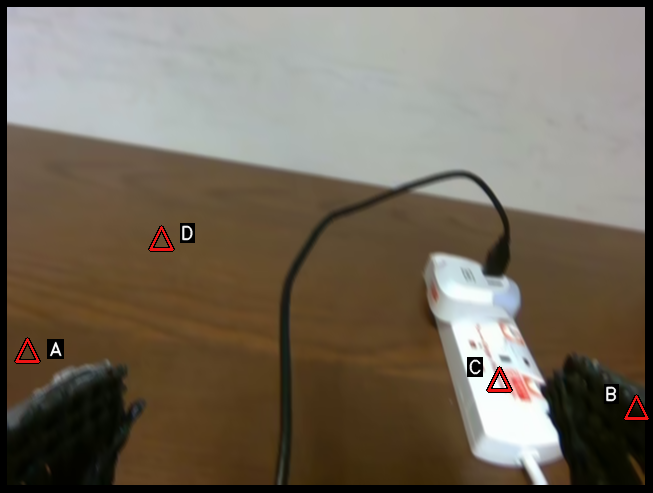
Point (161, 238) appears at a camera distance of forty-two centimetres.
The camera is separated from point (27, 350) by twenty-nine centimetres.
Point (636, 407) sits seven centimetres from the camera.
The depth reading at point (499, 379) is thirty centimetres.
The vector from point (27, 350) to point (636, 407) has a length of thirty-four centimetres.
